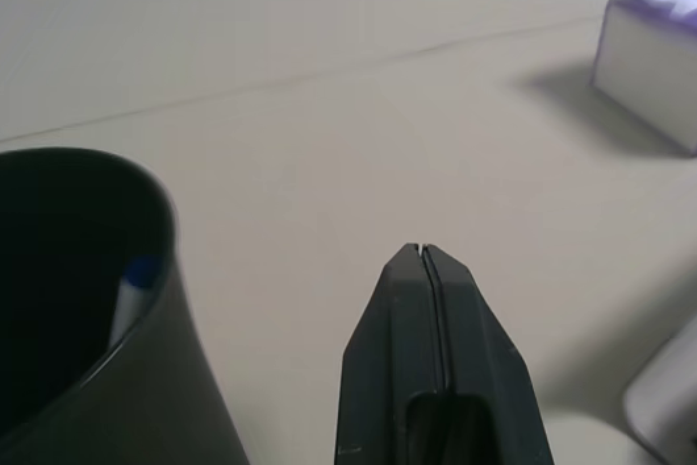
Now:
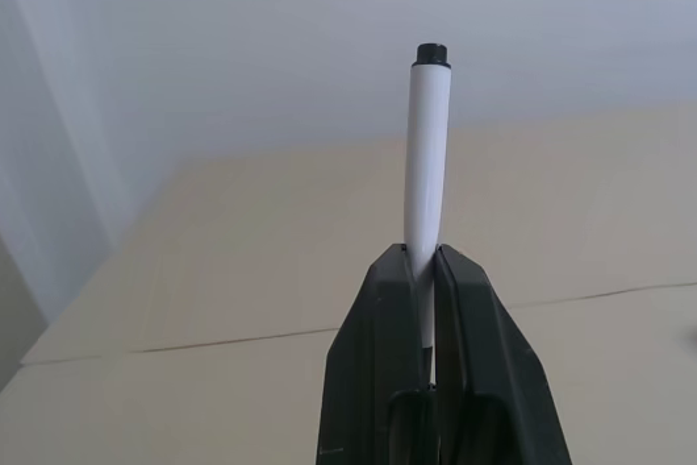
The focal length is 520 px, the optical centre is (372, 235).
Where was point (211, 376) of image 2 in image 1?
out of view
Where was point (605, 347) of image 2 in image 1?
[424, 106]
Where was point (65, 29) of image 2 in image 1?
out of view
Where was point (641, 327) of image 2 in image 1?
[466, 82]
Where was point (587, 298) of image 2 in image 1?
[408, 61]
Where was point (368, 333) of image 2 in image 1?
on the gripper
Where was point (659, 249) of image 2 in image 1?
[493, 7]
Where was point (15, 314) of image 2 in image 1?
out of view
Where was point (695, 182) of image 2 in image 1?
out of view
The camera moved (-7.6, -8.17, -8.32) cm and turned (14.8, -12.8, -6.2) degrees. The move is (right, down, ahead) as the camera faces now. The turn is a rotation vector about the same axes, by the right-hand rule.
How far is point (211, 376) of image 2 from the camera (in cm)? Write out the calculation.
In image 1: out of view, so can't triangulate
Estimated depth ≈ 46.6 cm
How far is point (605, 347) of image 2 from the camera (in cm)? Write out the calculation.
In image 1: (424, 106)
Lens distortion: small
Corrected for the turn = (424, 106) rotated by (-14.8, 12.8, 6.2) degrees = (550, 253)
Disparity in y = 253 - 347 = -94 px
Pixels from centre = 253 - 235 = 18 px
Depth = (focal length * move down - pixels from centre * move ahead) / disparity = (520 * (-8.17) - 18 * (-8.32)) / (-94) = (-4248.4 - (-149.76)) / (-94) = -4098.64 / (-94) = 43.6 cm
